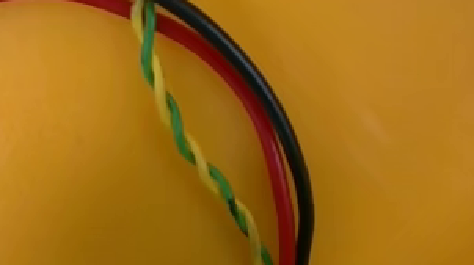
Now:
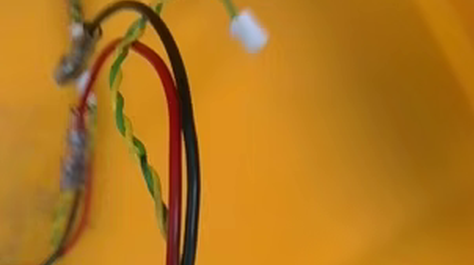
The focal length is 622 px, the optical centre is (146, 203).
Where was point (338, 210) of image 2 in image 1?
[408, 49]
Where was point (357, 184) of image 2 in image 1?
out of view
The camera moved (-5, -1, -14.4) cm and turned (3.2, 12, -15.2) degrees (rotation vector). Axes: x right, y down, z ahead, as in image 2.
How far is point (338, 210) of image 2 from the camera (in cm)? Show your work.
In image 1: (408, 49)
Lens distortion: small
With the camera's turn undone = (408, 49) rotated by (-3.2, -12, 15.2) degrees = (289, 146)
Shift in y = 146 - 210 = -64 px
Pixels from centre = 146 - 203 = -57 px
Depth = (focal length * move down - pixels from centre * move ahead) / shift = (622 * (-1) - (-57) * (-14.4)) / (-64) = (-622 - 820.8) / (-64) = -1442.8 / (-64) = 22.5 cm
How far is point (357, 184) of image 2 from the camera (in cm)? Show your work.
In image 1: out of view, so can't triangulate
Estimated depth: about 21.5 cm
